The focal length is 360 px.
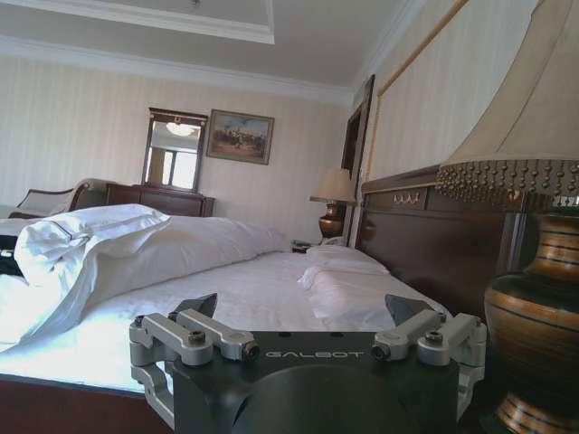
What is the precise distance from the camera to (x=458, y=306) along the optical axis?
3.872 feet

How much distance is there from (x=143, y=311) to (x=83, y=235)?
27.9 cm

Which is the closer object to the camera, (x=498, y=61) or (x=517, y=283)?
(x=517, y=283)

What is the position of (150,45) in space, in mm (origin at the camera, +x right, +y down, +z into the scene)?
(-1497, -1931, 3909)

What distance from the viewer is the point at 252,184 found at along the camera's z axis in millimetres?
4462

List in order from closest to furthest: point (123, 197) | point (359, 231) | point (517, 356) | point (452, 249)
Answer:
point (517, 356) < point (452, 249) < point (359, 231) < point (123, 197)

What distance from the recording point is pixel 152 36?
12.068 feet

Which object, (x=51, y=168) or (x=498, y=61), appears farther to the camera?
(x=51, y=168)

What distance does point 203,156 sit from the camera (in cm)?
442.2

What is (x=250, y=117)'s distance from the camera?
14.486 feet

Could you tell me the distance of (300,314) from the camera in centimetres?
116.4

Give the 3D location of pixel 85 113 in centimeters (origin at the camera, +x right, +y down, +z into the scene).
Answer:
(-250.5, -132.7, 440.6)

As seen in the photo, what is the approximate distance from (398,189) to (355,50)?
2052 mm

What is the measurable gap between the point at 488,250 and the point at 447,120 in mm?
742

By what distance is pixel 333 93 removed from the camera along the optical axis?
4406 millimetres

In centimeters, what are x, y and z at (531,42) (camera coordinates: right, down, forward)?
(36.1, -25.9, 51.5)

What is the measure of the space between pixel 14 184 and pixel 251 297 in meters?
4.612

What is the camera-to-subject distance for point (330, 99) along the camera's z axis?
4410mm

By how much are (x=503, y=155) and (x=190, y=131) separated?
4.339 metres

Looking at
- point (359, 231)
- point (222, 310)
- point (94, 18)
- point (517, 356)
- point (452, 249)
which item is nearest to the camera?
point (517, 356)

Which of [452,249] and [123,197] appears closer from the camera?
[452,249]

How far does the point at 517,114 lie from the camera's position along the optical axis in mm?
462

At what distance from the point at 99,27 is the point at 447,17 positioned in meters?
3.450
